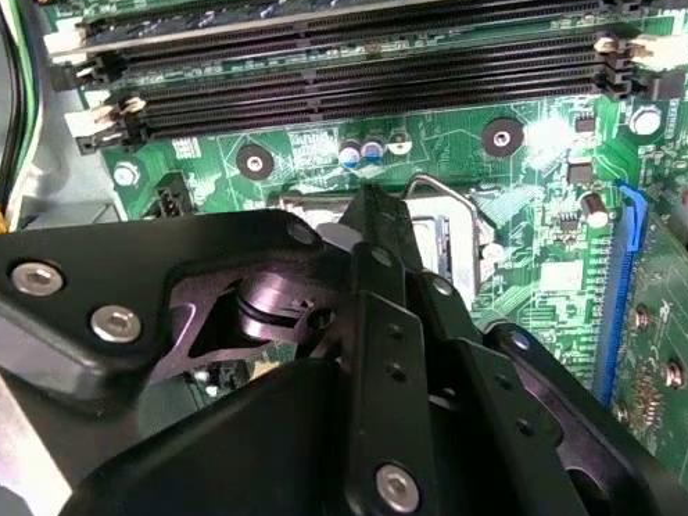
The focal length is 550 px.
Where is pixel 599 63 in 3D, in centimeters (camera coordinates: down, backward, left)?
(-5.0, -14.0, -6.6)

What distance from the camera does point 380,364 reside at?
8.4cm

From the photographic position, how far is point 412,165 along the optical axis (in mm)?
168

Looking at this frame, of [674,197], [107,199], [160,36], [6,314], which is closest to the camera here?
[6,314]

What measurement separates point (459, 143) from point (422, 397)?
10.1 cm

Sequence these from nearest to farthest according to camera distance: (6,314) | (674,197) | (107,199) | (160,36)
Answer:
(6,314), (160,36), (674,197), (107,199)

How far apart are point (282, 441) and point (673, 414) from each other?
12.1cm

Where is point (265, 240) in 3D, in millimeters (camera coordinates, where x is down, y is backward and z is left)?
(-3, -105, 15)

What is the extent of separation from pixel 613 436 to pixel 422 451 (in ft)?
0.16

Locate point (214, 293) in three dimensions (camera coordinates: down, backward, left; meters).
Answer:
(0.006, -0.099, 0.024)

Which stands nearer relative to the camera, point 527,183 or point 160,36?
point 160,36

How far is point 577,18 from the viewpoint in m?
0.14

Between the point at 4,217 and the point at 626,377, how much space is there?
0.687 feet

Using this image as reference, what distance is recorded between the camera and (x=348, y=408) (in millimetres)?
73

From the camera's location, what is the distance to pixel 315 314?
0.12 metres

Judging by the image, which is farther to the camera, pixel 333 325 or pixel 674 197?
pixel 674 197

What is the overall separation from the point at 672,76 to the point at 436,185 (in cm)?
6.7

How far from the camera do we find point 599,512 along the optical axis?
0.306 ft

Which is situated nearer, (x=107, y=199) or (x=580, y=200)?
(x=580, y=200)

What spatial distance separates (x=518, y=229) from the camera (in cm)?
17.7

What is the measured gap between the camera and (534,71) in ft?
0.47

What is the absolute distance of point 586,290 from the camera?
0.19 m

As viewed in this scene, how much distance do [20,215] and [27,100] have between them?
1.81 inches
